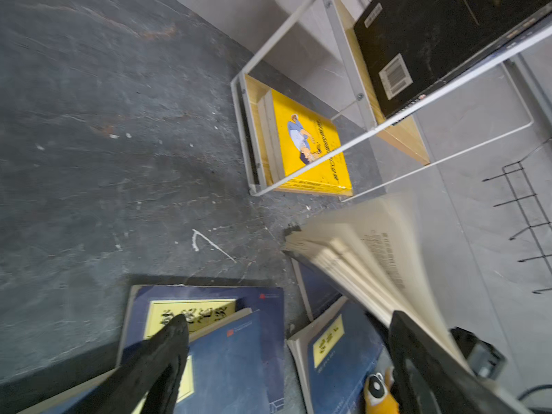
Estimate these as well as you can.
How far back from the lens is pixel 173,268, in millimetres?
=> Along the camera's viewing axis, pixel 173,268 is 259 mm out.
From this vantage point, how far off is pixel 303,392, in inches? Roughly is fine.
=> Seen from the camera, pixel 303,392 lies at a depth of 12 in.
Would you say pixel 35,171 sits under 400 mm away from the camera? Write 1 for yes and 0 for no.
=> 1
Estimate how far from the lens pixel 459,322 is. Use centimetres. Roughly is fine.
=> From the viewpoint of this photo, pixel 459,322 is 72 cm away.
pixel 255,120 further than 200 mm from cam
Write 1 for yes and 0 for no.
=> 1
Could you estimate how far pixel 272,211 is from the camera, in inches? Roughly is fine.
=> From the lens, pixel 272,211 is about 15 in away.
